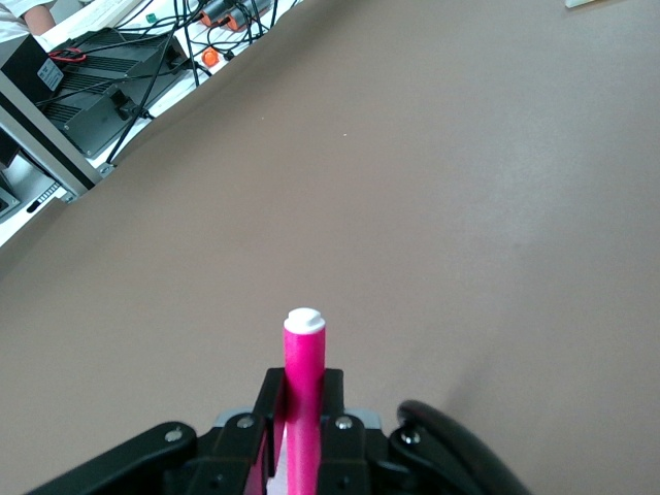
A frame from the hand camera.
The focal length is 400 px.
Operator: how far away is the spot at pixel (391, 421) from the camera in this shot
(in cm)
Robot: 28.0 centimetres
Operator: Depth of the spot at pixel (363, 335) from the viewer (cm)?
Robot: 32.2 centimetres
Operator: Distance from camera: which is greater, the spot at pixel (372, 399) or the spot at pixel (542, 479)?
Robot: the spot at pixel (372, 399)
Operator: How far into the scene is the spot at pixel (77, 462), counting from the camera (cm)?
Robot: 31.9 centimetres
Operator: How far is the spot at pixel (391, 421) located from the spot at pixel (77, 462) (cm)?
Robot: 25.6 centimetres
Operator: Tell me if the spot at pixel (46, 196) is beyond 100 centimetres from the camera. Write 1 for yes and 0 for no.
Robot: 0
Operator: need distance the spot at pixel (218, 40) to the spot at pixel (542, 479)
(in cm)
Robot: 78.1 centimetres
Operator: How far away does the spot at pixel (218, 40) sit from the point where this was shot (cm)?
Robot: 71.8 centimetres
